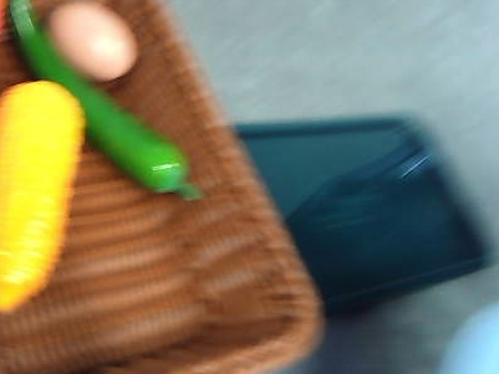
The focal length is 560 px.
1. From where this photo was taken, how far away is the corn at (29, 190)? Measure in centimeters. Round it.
29 cm
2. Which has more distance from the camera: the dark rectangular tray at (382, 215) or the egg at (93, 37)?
the dark rectangular tray
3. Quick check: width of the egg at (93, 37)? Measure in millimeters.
60 mm
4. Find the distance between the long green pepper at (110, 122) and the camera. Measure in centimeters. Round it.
35 cm
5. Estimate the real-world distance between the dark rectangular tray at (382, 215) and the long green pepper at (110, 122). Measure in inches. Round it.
10 in
